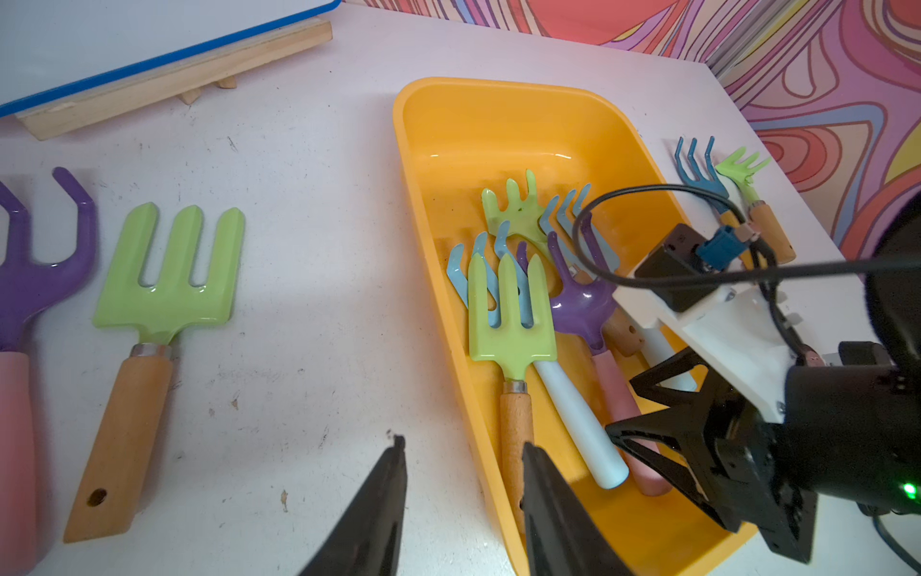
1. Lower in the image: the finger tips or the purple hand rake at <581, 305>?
In the image, the finger tips appear lower than the purple hand rake at <581, 305>.
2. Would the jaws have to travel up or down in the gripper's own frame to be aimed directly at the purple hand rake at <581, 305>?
For pointing at the purple hand rake at <581, 305>, the required vertical shift in the tool frame is down.
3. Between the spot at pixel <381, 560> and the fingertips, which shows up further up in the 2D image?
In the 2D image, the fingertips appear further up.
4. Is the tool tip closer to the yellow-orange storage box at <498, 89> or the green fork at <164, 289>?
My pick is the green fork.
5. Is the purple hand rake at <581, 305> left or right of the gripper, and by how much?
Roughly 103 millimeters to the right for the purple hand rake at <581, 305>.
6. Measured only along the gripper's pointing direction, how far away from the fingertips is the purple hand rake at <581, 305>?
Something like 175 millimeters.
